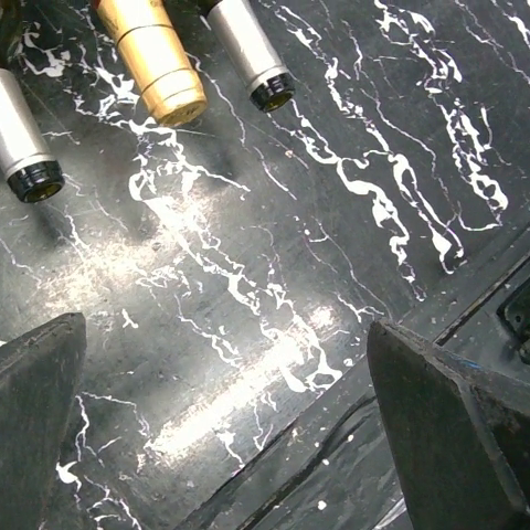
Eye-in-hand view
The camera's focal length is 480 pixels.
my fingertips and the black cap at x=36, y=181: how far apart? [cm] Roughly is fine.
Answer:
I'd put it at 15cm.
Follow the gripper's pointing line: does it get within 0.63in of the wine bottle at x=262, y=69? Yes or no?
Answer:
No
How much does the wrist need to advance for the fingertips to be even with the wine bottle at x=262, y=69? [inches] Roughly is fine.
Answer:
8in.
